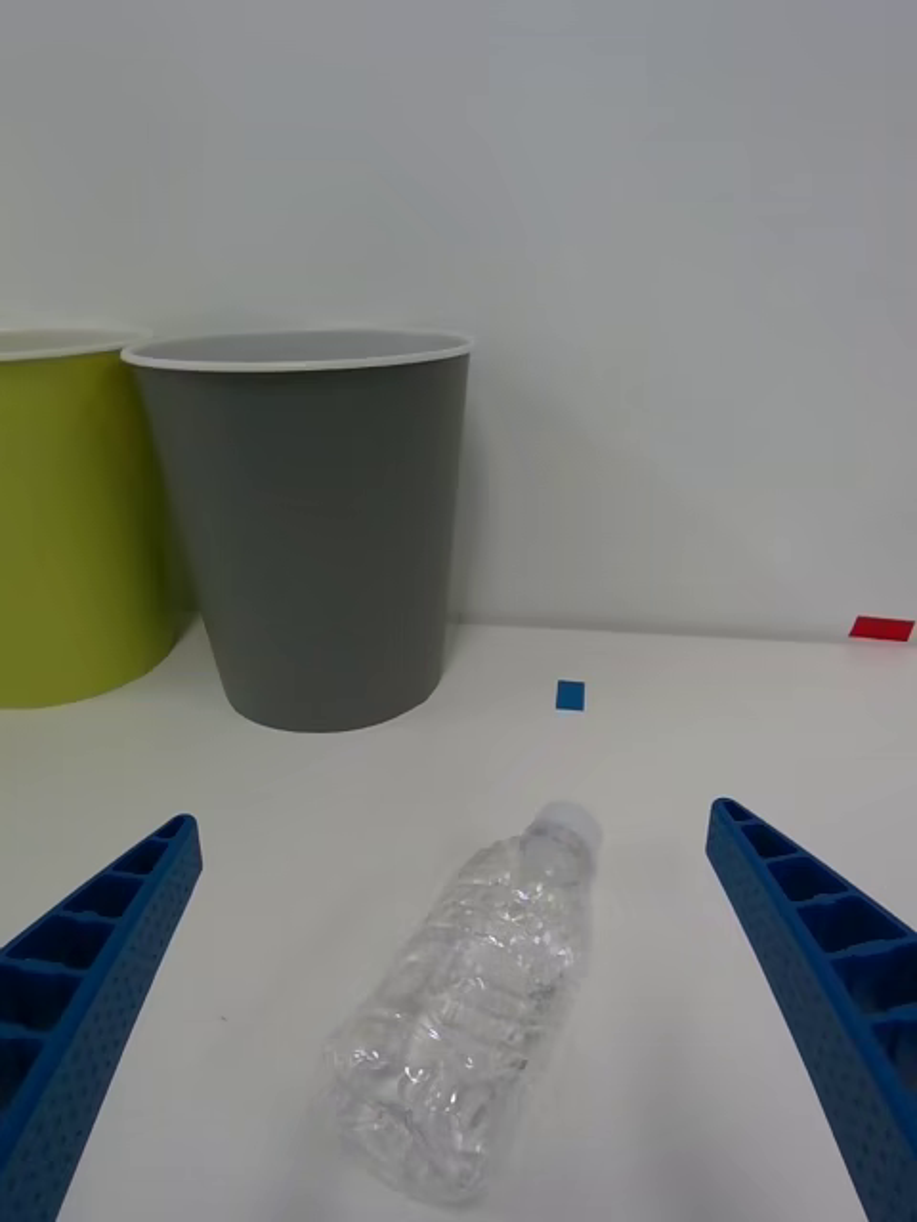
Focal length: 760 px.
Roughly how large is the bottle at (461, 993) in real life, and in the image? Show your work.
Real size ~ 15.6 cm
Edges: (380, 1177), (545, 808)
Apparent size = sqrt((545 - 380)**2 + (1177 - 808)**2) = 404 px
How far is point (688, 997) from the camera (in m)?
0.309
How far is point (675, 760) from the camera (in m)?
0.456
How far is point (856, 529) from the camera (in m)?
0.566
